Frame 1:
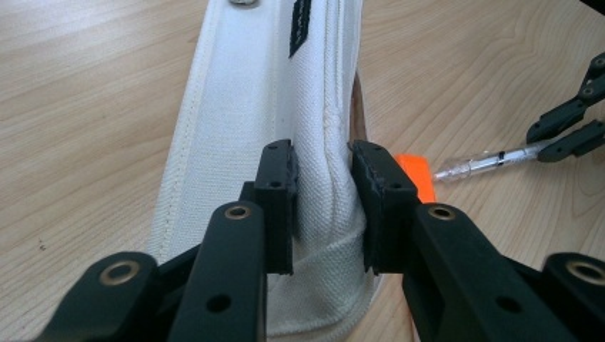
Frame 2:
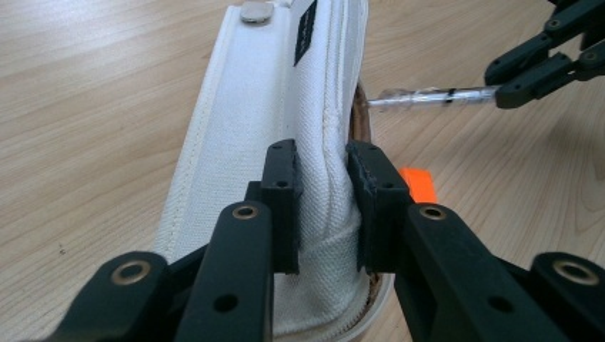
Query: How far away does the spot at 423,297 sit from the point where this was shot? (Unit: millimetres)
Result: 71 millimetres
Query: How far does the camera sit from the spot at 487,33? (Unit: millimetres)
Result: 353 millimetres
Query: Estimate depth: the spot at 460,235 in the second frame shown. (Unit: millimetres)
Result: 67 millimetres
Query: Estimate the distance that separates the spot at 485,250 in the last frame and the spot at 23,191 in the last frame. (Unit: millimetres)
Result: 211 millimetres
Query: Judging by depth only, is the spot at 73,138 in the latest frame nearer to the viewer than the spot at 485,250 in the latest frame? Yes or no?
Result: no
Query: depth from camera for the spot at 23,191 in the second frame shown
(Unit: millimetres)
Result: 163 millimetres
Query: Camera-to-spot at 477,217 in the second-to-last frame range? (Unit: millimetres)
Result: 207 millimetres
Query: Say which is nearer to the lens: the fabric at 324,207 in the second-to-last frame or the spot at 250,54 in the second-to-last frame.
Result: the fabric at 324,207 in the second-to-last frame
